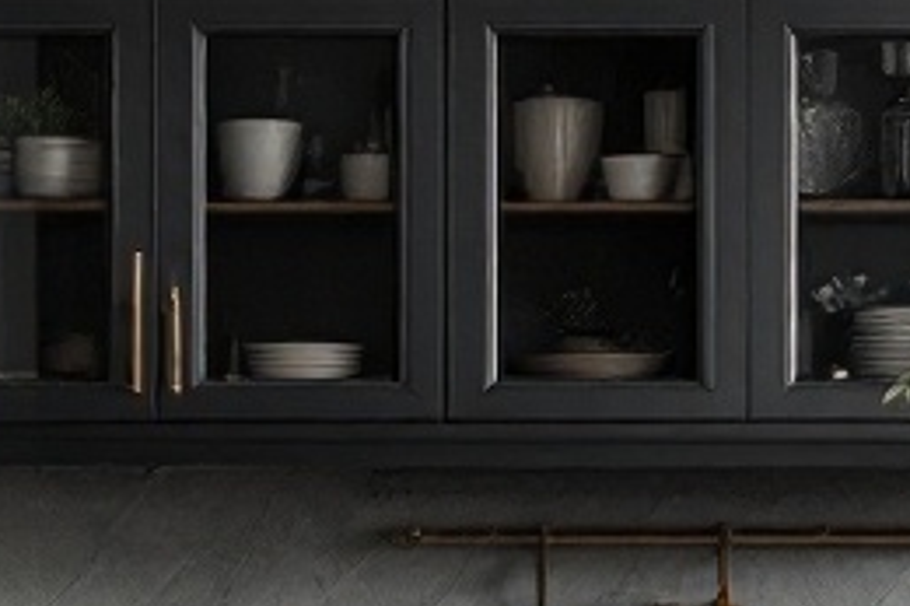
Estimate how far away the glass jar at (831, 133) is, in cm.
494.9
